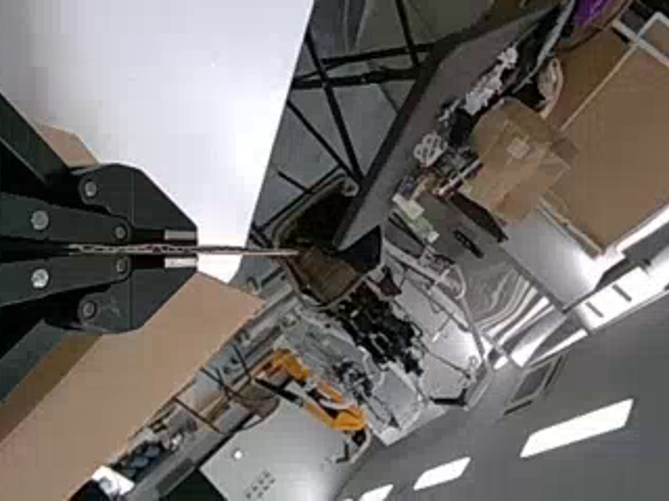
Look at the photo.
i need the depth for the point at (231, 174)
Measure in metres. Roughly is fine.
0.47
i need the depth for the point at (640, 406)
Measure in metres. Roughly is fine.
3.04
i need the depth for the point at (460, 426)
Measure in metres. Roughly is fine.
6.16
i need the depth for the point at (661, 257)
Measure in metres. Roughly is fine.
3.58
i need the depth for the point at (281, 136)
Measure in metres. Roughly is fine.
2.29
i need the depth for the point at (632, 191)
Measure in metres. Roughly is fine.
2.82
